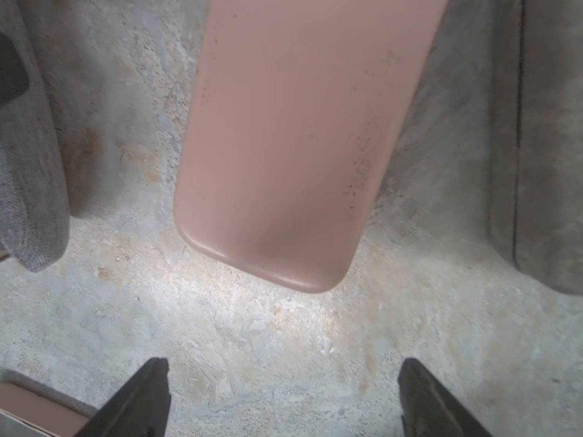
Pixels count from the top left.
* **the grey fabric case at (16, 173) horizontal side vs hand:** left
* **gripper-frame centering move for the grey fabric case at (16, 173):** left: 0.09 m, then up: 0.05 m
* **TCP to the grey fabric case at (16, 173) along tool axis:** 0.03 m
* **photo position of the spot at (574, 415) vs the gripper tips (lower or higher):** lower
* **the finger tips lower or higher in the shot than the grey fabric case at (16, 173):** lower
